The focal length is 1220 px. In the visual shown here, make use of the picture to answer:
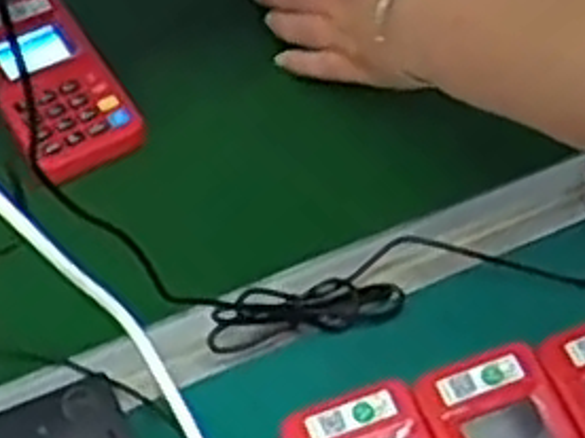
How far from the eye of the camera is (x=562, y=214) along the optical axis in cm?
61.2

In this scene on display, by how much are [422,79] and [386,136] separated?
0.287 ft

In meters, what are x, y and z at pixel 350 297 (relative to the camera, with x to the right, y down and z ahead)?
(0.028, 0.037, 0.573)

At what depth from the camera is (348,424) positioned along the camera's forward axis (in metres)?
0.528

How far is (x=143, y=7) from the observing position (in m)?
0.945

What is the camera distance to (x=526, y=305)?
1.889ft

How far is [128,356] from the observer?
0.565 m

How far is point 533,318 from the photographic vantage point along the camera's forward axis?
576 millimetres

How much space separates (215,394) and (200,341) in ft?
0.082

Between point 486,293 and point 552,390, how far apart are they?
2.40 inches

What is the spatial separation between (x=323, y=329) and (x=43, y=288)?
6.80 inches

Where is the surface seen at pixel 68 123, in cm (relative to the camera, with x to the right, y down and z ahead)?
(-11.8, -5.1, 65.1)

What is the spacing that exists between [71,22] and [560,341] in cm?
32.2

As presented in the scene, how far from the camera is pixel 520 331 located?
57.7 cm

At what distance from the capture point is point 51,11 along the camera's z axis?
2.260 ft

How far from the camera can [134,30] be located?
3.130ft

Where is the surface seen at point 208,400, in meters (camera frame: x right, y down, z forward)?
(-0.038, 0.083, 0.564)
